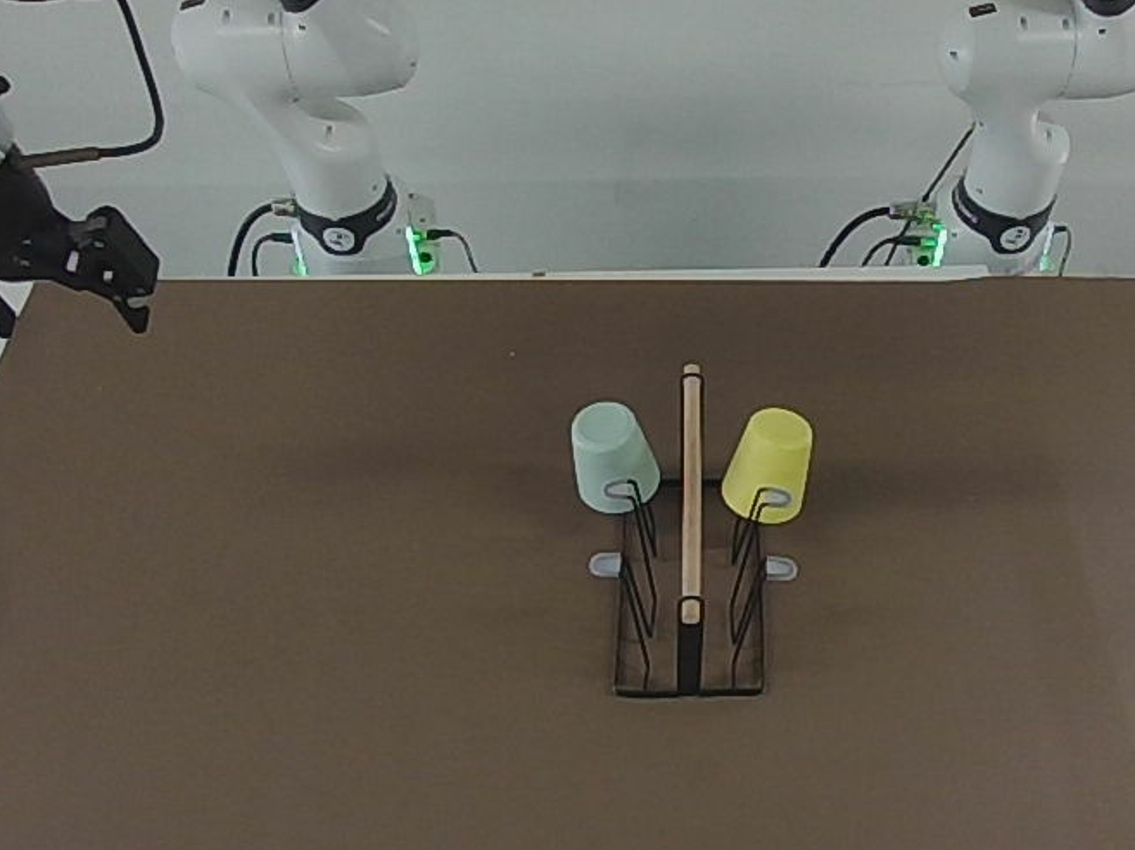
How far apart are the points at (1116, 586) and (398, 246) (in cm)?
92.5
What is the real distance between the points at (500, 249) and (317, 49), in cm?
92.9
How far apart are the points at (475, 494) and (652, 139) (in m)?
0.992
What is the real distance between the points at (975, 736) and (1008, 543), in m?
0.211
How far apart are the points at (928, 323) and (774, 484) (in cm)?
39.5
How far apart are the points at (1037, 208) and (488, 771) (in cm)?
91.1
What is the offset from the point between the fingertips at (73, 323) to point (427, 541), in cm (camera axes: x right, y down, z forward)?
17.8, 16.8, 29.0
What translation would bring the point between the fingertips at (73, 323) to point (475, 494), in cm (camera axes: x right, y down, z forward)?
21.9, 12.3, 32.3
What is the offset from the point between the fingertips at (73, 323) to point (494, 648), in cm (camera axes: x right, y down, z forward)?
25.6, 26.2, 22.4
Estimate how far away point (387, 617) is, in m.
0.986
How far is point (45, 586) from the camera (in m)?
0.994
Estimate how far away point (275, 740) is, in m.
0.912
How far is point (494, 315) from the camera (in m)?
1.210
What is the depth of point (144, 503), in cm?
105.1
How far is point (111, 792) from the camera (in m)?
0.884
